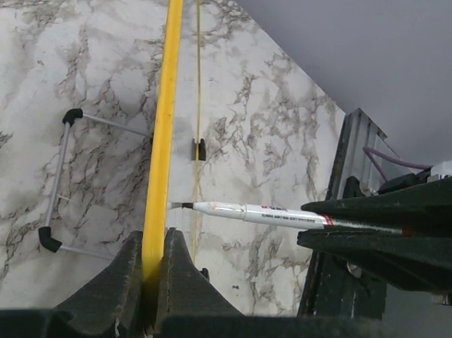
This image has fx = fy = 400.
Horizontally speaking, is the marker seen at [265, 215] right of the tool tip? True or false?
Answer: true
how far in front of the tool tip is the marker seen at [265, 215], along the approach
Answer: About 4.9 centimetres along the axis.
